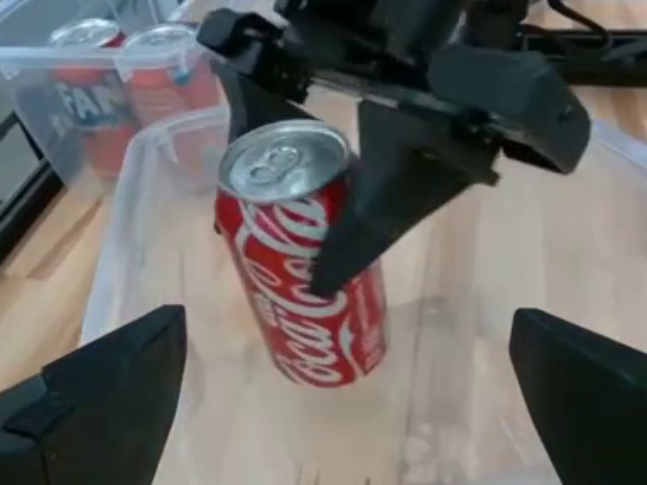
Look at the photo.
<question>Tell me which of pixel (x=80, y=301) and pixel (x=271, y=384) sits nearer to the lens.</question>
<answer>Pixel (x=271, y=384), it seems.</answer>
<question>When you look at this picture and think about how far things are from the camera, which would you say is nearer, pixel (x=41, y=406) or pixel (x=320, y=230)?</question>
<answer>Pixel (x=41, y=406) is in front.</answer>
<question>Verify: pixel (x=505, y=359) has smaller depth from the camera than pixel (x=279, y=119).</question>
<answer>no</answer>
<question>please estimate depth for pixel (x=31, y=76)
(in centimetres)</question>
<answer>The camera is 35.9 centimetres from pixel (x=31, y=76).</answer>
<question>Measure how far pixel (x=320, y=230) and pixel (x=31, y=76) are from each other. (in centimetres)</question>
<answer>About 27.0 centimetres.</answer>
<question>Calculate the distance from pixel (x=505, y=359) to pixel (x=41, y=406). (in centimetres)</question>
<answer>Somewhere around 30.9 centimetres.</answer>
